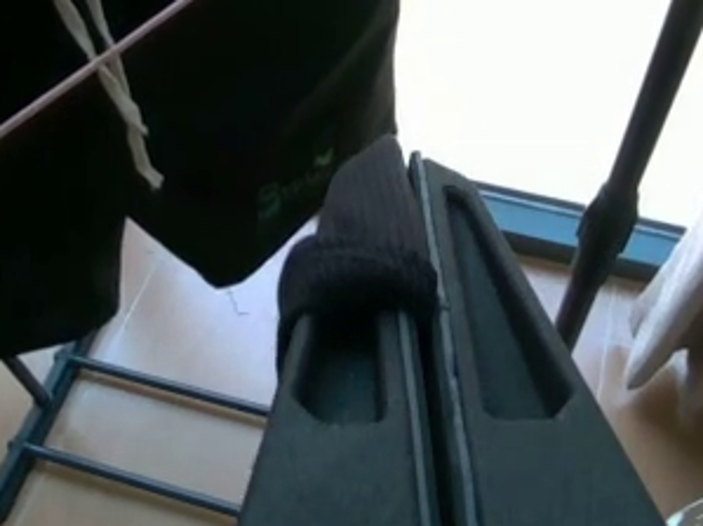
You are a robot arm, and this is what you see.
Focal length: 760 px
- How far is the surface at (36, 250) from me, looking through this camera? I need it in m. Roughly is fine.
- 0.62 m
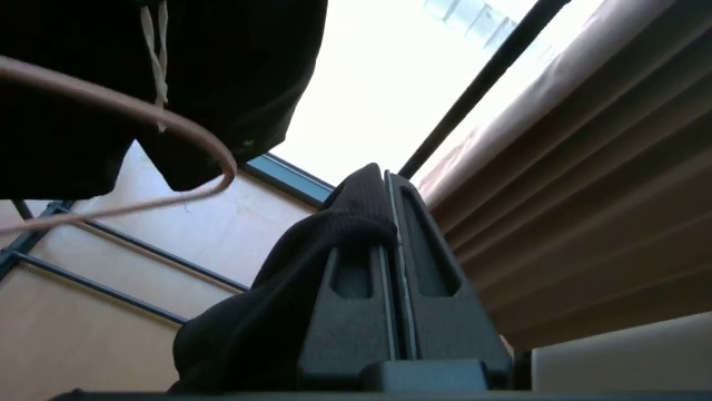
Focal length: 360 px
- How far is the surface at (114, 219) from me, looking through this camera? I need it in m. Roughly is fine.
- 1.16 m
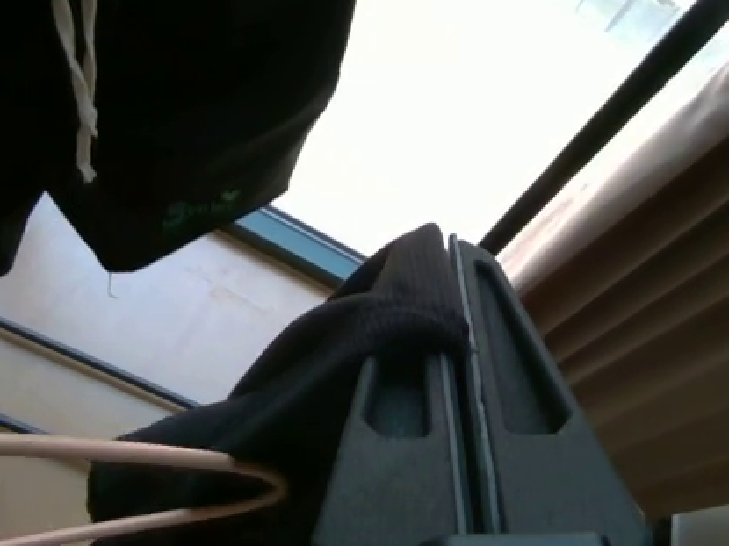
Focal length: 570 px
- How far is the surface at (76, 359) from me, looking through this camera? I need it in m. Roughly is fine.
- 1.20 m
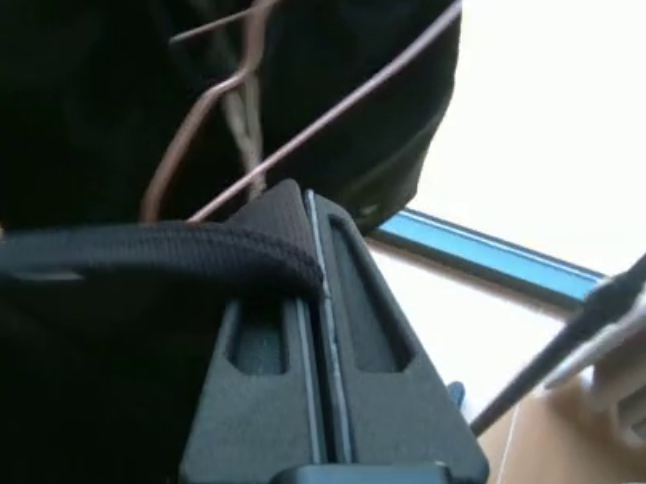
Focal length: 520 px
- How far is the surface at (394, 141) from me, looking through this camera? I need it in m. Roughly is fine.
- 0.56 m
